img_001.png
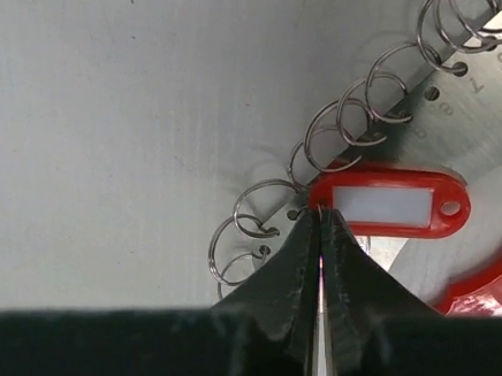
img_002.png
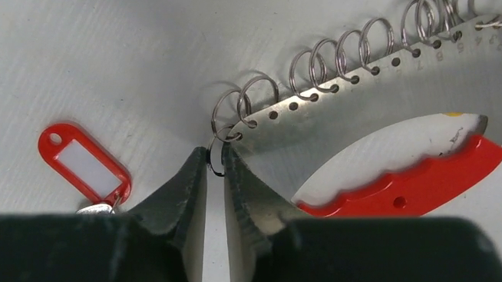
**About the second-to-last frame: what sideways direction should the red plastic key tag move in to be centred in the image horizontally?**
left

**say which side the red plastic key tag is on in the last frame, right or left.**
left

